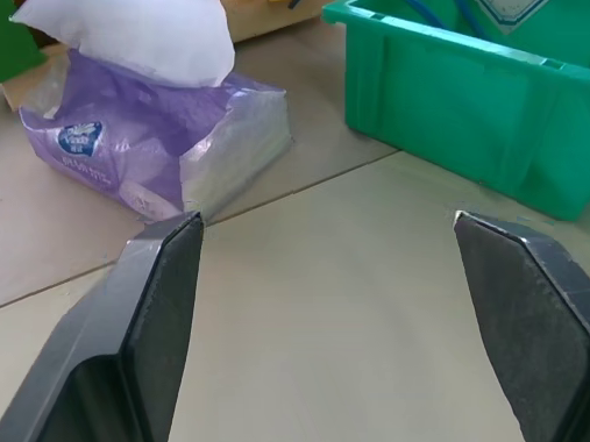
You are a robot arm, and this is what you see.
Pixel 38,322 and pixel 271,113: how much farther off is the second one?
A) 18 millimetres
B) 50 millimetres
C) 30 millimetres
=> B
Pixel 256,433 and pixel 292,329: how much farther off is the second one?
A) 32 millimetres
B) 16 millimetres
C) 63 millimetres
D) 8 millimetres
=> A
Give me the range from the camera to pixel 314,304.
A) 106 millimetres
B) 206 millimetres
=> B
